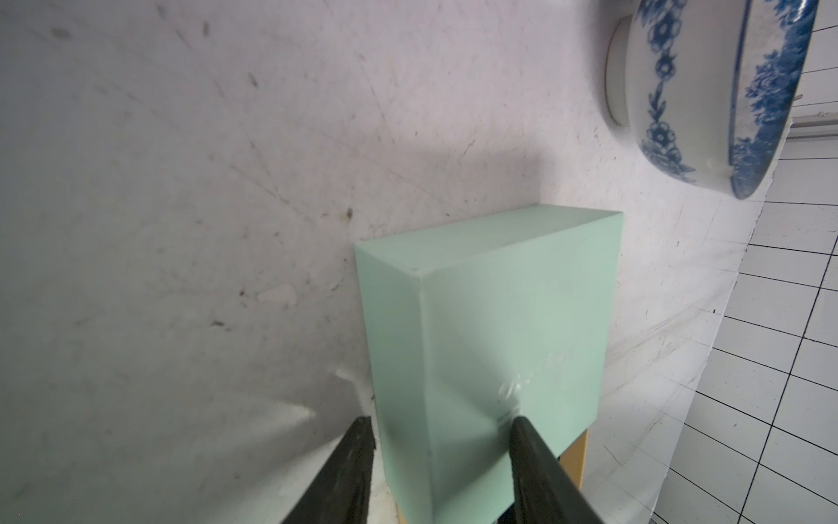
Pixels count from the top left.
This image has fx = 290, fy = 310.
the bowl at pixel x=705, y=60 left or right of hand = right
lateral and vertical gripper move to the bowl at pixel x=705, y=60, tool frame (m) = right by 0.089; up by 0.099
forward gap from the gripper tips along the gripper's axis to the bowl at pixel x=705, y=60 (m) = 0.048
